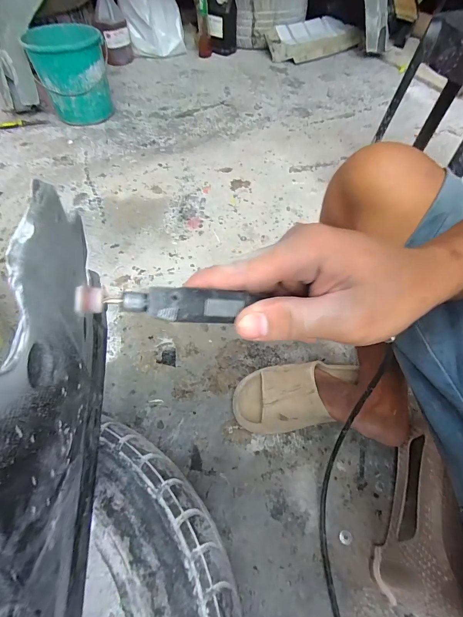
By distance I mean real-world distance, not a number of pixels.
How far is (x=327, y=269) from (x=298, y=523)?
1.694 ft

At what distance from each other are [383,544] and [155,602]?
1.275ft

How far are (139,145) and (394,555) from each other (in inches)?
54.69

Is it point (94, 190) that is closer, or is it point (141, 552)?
point (141, 552)

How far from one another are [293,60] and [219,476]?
2.04 m

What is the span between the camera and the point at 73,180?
1063mm

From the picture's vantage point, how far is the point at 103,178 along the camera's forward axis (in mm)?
1061

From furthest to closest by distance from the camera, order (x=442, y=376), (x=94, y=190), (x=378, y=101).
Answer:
(x=378, y=101) > (x=94, y=190) > (x=442, y=376)

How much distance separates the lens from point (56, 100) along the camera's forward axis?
48.45 inches

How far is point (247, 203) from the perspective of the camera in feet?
3.24

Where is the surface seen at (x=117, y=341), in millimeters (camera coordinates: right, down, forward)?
(-263, 76, 701)

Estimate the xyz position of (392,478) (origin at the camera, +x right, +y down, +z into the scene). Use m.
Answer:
(0.289, 0.306, 0.544)

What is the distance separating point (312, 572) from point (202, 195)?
0.98 meters

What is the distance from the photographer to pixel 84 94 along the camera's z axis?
1.20 metres

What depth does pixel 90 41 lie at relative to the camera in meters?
1.15

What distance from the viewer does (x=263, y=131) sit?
123.5cm

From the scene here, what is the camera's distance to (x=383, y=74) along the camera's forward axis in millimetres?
1562

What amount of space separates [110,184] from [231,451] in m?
0.93

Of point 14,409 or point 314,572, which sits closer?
point 14,409

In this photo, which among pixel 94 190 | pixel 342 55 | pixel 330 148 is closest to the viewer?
pixel 94 190

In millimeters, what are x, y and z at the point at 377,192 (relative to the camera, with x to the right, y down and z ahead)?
(153, -121, 317)

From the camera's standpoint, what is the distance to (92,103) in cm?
124.6
